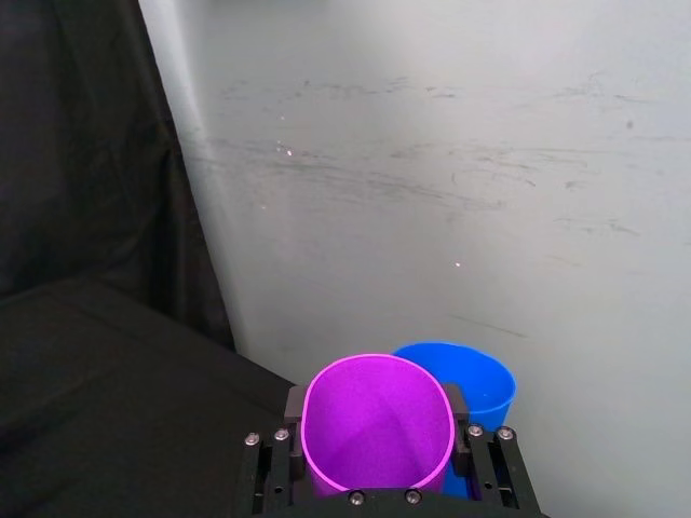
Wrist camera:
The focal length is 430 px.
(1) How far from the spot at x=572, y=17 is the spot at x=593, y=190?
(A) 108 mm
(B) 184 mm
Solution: (B)
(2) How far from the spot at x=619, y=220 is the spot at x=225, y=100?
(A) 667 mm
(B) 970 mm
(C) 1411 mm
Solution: (A)
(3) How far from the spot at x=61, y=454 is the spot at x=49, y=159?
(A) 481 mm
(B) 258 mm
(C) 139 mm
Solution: (A)
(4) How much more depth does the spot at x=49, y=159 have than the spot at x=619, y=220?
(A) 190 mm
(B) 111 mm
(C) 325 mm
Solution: (A)
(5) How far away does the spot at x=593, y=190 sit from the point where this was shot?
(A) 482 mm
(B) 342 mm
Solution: (A)
